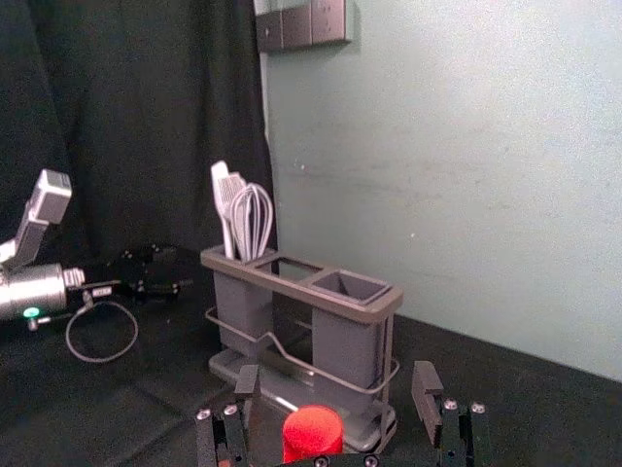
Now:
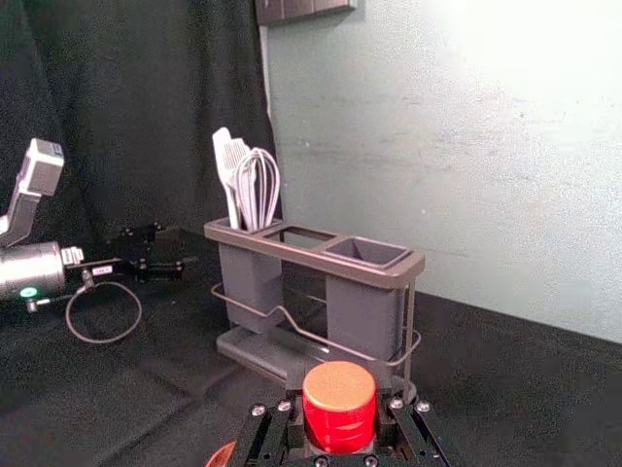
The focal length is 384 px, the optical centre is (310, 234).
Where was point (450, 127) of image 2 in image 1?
[439, 157]
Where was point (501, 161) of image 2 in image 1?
[487, 190]
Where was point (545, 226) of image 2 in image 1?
[528, 254]
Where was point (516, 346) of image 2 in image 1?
[492, 374]
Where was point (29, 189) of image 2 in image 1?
[38, 217]
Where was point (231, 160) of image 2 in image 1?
[228, 193]
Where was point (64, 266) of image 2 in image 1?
[66, 287]
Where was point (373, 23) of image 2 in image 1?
[368, 56]
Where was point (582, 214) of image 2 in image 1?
[562, 244]
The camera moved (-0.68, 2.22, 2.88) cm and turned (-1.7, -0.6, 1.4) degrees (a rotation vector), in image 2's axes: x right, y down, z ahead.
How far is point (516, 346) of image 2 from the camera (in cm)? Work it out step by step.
Same point in image 1: (492, 374)
Lens distortion: small
Corrected for the turn = (492, 374) rotated by (1.7, 0.6, -1.4) degrees = (498, 357)
Shift in x = 498 - 516 = -18 px
Pixels from centre = 498 - 310 = 188 px
Depth = (focal length · move right - pixels from centre · move ahead) / shift = (384 · (-0.68) - 188 · 2.88) / (-18) = (-261.12 - 541.44) / (-18) = -802.56 / (-18) = 44.6 cm
